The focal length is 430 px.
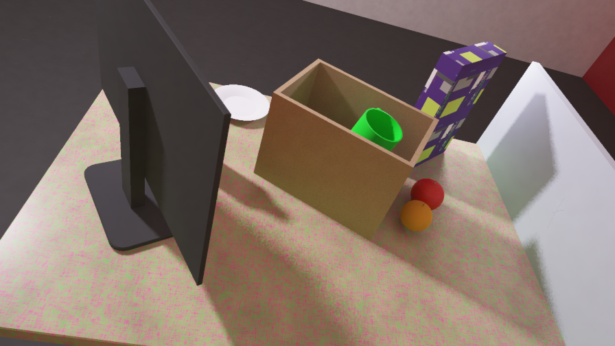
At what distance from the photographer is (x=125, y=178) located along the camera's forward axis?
2.574 feet

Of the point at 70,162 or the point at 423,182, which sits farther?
the point at 423,182

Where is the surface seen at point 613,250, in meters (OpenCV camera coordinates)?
(0.564, 0.142, 0.788)

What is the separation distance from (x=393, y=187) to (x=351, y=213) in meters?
0.124

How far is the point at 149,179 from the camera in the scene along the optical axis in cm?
74.8

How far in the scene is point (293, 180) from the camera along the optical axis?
92.4 centimetres

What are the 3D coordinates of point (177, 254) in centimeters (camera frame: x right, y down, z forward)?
(-23.4, 14.6, 77.0)

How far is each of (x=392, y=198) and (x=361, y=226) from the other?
0.369ft

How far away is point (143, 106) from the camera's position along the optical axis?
0.660 metres

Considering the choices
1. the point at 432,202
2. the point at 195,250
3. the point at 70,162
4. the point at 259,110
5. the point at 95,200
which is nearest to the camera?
the point at 195,250

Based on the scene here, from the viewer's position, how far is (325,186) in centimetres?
88.9

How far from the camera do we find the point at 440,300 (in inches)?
33.44

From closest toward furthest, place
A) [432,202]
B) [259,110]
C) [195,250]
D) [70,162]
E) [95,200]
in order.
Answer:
[195,250] < [95,200] < [70,162] < [432,202] < [259,110]

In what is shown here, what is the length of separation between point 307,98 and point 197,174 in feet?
1.726

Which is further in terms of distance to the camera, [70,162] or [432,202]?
[432,202]

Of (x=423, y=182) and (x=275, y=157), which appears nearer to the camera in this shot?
(x=275, y=157)

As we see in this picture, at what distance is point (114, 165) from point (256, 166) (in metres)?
0.291

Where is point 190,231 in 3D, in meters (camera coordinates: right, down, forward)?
(-0.168, 0.084, 0.614)

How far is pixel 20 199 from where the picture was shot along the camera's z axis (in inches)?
69.01

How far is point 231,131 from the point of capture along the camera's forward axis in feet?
3.455

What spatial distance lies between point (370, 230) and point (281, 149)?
251mm

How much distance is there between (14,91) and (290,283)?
6.949 ft

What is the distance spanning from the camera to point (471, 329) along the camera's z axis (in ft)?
2.686
